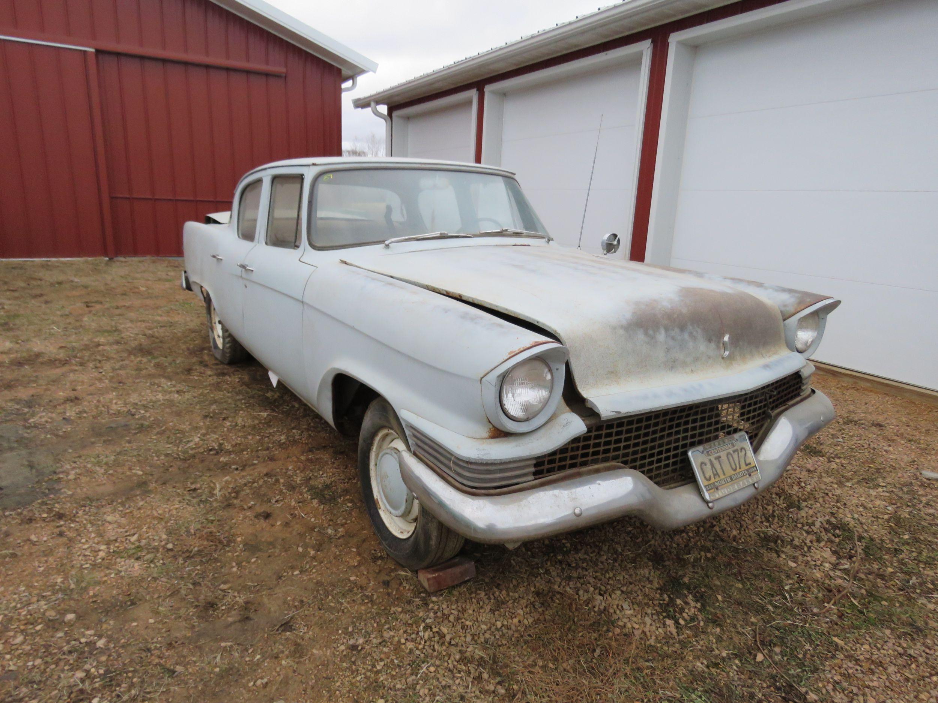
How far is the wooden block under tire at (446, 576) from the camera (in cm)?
212.3
